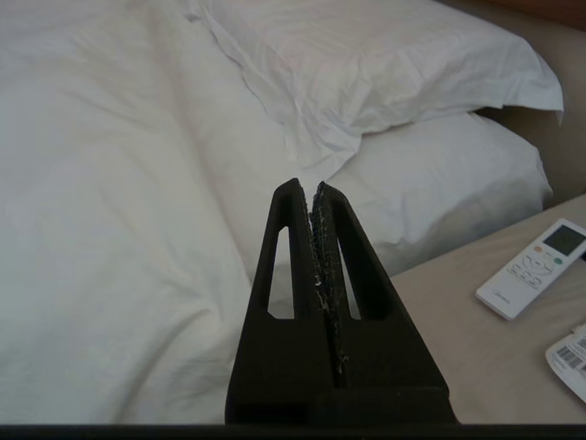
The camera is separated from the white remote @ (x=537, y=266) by 52.7 cm.
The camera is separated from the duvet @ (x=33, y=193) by 46.5 cm.
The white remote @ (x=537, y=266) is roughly 5.3 cm across.
